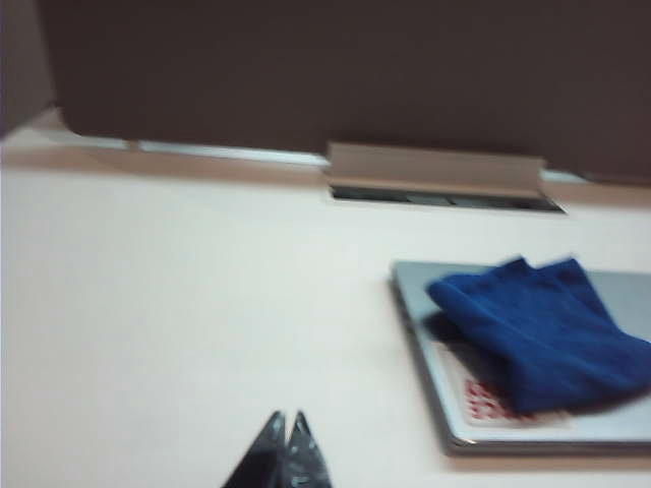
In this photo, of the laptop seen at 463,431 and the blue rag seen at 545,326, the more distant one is the blue rag.
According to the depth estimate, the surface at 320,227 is 62.5 cm from the camera.
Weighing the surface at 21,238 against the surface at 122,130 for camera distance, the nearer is the surface at 21,238.
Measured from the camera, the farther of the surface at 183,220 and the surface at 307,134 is the surface at 307,134.
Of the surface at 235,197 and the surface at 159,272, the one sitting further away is the surface at 235,197.
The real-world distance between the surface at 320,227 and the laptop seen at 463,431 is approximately 35.4 cm.
